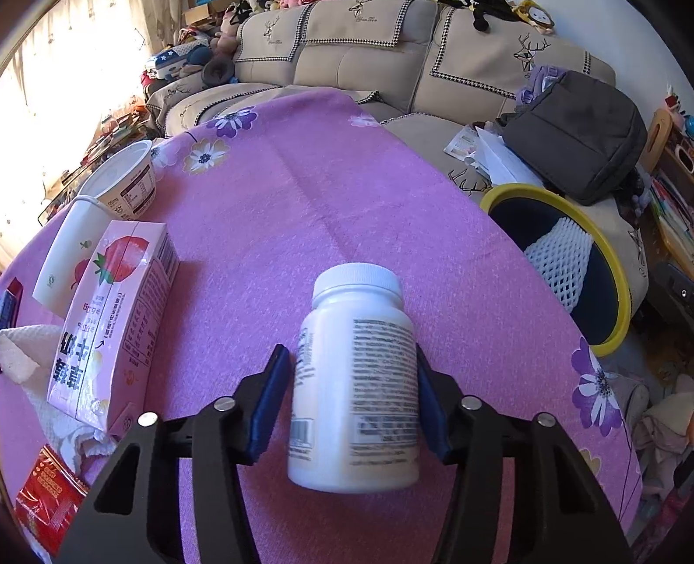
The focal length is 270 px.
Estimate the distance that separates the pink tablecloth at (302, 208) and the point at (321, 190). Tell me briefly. Close to 2.3 cm.
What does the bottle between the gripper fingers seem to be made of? It seems to be made of plastic.
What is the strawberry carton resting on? A table with a purple floral tablecloth
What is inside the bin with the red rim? The rim is yellow; a white netted item is inside.
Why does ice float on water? Ice is less dense than liquid water.
